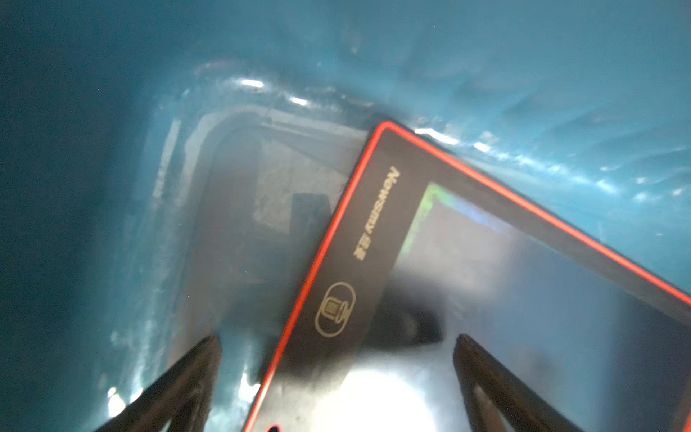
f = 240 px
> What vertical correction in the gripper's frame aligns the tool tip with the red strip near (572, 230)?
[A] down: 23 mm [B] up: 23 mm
B
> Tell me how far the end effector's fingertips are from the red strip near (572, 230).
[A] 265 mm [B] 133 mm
B
